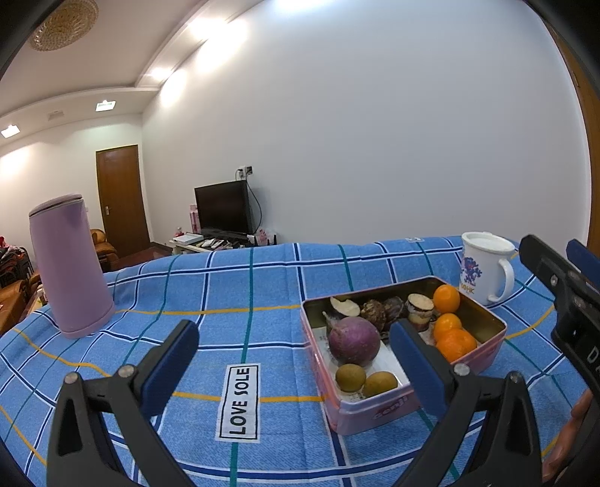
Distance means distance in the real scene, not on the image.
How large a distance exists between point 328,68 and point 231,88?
40.13 inches

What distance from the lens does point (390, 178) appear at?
1164mm

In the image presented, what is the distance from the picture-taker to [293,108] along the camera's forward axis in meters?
1.384

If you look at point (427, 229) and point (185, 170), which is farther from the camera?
point (185, 170)

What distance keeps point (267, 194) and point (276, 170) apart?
0.723 feet

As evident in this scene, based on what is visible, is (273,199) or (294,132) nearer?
(294,132)

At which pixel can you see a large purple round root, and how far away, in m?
(353,345), 0.189 m

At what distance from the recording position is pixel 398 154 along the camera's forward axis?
1085 millimetres

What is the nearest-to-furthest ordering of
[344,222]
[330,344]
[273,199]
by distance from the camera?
[330,344]
[344,222]
[273,199]

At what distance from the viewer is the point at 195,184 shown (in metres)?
2.388

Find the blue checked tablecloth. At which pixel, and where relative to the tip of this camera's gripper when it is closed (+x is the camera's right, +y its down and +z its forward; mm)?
(233, 292), offset (-95, 22, 219)

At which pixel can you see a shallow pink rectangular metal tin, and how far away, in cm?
(379, 410), 12.7 cm

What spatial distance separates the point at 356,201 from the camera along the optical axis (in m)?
1.341

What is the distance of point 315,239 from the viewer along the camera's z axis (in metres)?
1.605

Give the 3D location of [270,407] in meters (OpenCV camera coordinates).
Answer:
(-0.020, 0.133, 0.170)

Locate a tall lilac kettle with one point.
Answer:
(69, 262)

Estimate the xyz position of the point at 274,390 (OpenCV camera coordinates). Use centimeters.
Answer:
(-1.8, 12.6, 18.9)

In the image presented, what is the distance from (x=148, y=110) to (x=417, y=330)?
15.496 ft

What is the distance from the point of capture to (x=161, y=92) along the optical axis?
248.8 cm

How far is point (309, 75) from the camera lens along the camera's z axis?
3.989ft

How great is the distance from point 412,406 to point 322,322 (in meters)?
0.159
